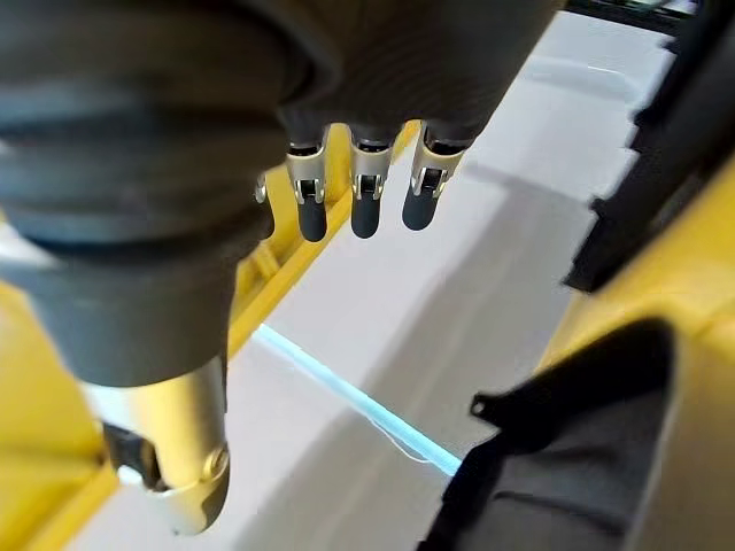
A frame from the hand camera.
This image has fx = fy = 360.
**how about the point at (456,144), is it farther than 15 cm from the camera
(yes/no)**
no

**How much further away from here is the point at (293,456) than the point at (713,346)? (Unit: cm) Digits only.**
56.0

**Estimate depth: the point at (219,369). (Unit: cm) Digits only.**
6.9

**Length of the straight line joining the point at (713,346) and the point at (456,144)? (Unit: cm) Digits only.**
11.1

